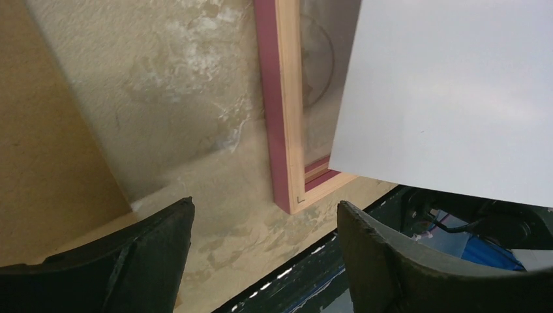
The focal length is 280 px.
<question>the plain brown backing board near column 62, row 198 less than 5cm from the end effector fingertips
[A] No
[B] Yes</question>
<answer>A</answer>
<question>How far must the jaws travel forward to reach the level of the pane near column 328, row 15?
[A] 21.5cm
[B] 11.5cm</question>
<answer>B</answer>
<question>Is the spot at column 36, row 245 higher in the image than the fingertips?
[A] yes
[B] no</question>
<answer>B</answer>
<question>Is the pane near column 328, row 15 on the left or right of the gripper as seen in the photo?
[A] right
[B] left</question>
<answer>A</answer>
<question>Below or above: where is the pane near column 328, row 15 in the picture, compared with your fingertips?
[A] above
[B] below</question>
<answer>A</answer>
